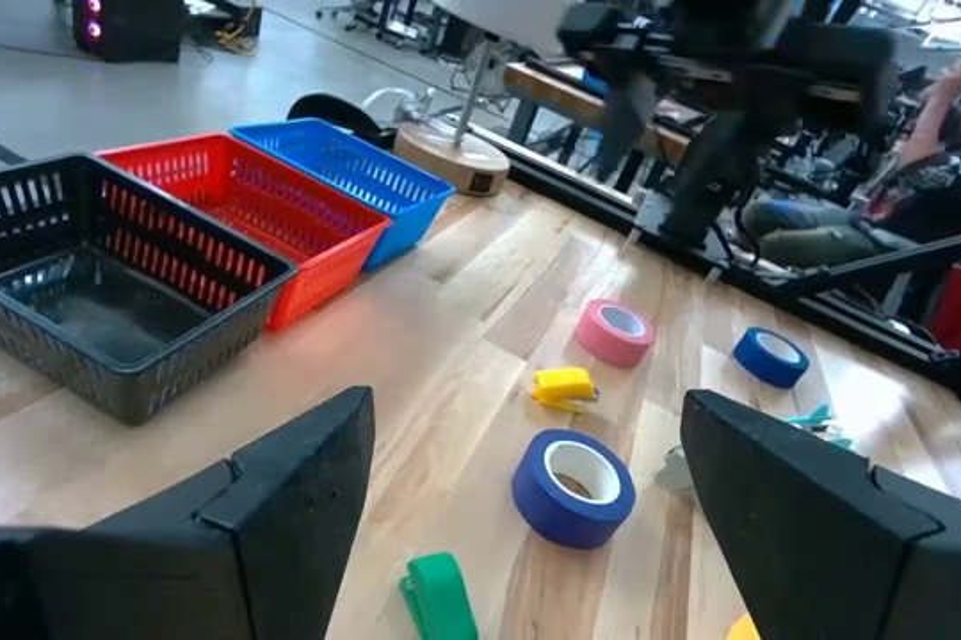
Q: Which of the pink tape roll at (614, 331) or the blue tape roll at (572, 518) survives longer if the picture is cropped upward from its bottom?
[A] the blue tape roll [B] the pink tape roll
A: B
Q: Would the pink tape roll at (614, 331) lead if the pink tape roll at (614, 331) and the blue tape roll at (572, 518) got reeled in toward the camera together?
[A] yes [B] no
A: B
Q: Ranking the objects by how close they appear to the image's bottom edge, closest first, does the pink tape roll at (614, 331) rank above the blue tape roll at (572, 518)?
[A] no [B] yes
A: A
